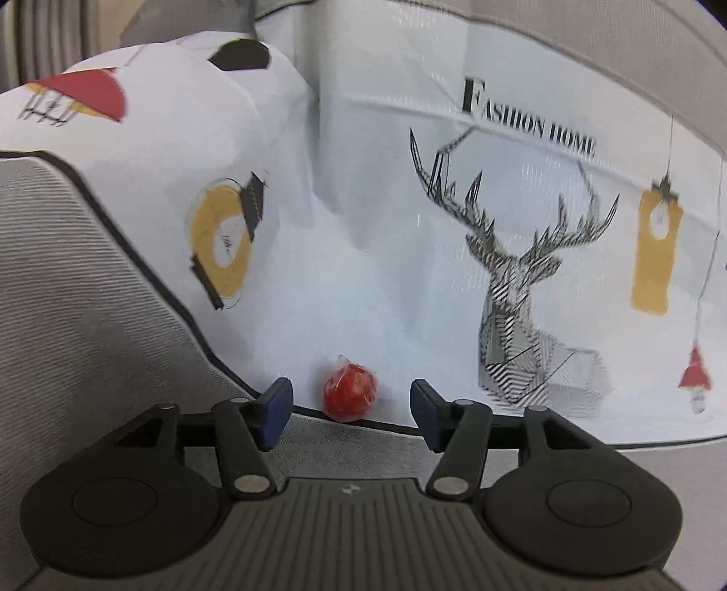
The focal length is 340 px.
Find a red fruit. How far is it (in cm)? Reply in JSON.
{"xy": [349, 390], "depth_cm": 16.9}
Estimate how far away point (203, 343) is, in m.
0.14
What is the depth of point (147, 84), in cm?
12.2
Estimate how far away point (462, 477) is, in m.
0.06
